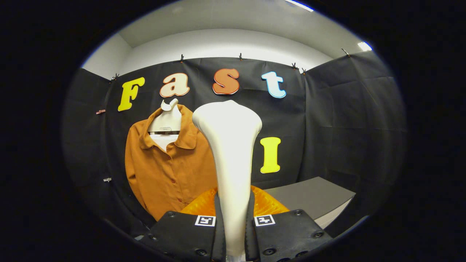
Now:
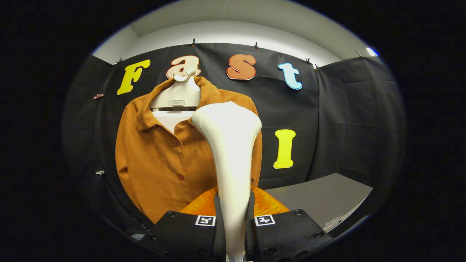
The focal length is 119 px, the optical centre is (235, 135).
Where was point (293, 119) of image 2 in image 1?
[278, 127]
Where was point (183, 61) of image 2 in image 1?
[174, 79]
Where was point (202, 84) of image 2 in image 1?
[182, 113]
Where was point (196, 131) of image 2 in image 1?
[180, 150]
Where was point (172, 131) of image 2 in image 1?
[165, 150]
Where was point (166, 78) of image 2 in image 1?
[159, 98]
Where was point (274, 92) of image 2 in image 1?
[258, 103]
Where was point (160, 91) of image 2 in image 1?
[153, 119]
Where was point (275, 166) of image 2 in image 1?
[262, 171]
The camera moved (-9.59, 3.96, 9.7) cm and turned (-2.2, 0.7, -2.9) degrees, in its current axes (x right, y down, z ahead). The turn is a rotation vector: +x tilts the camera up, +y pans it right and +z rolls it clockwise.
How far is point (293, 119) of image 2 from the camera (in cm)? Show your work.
In image 1: (278, 127)
Lens distortion: too large to triangulate
Estimated depth ≈ 78.5 cm
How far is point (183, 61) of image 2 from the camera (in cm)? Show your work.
In image 1: (174, 79)
Lens distortion: too large to triangulate
Estimated depth ≈ 60.5 cm
